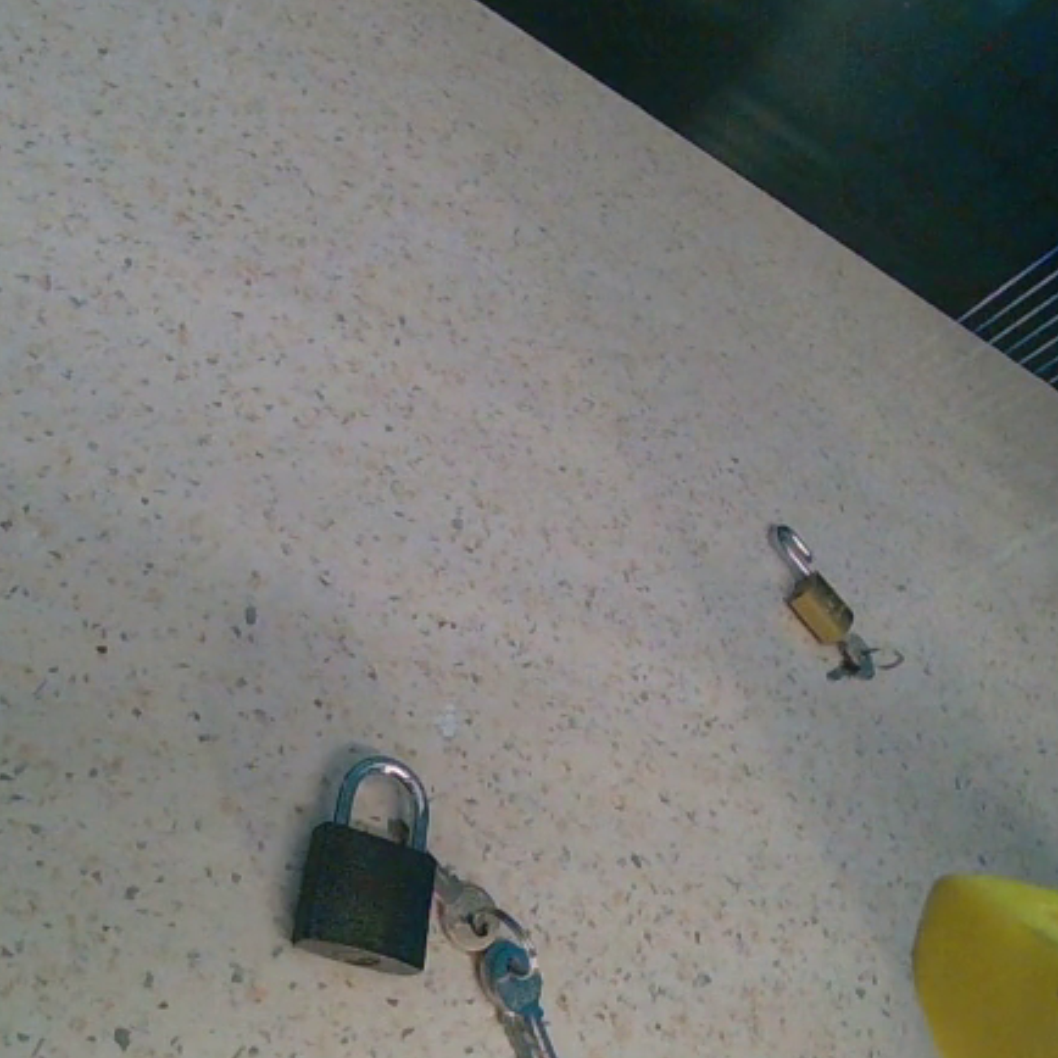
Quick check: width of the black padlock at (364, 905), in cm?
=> 3.2
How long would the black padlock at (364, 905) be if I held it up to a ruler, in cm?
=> 5.1
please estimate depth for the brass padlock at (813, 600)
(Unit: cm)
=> 38.7
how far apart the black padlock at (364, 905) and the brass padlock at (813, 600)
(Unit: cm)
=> 24.9
